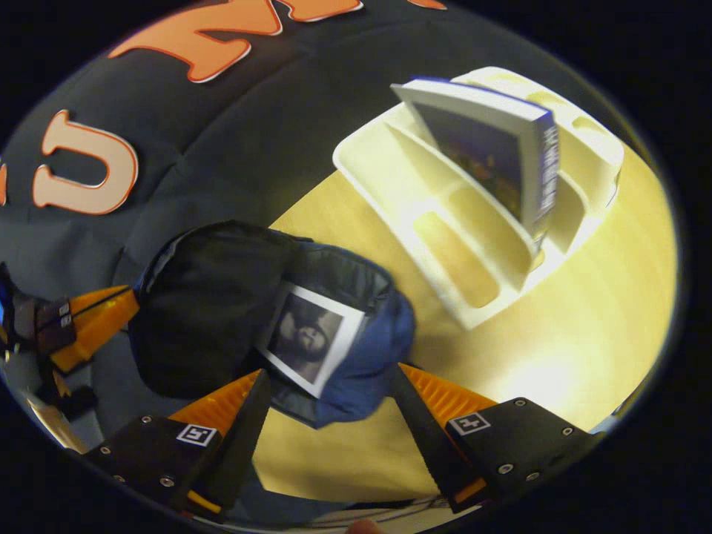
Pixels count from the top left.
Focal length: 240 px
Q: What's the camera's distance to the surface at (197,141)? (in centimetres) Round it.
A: 29 cm
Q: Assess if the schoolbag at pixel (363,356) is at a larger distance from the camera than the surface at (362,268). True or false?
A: false
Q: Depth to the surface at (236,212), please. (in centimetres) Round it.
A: 45 cm
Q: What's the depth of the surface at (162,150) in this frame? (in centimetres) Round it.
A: 25 cm
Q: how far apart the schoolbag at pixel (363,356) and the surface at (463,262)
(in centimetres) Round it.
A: 20 cm
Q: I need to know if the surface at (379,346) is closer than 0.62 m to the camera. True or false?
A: true
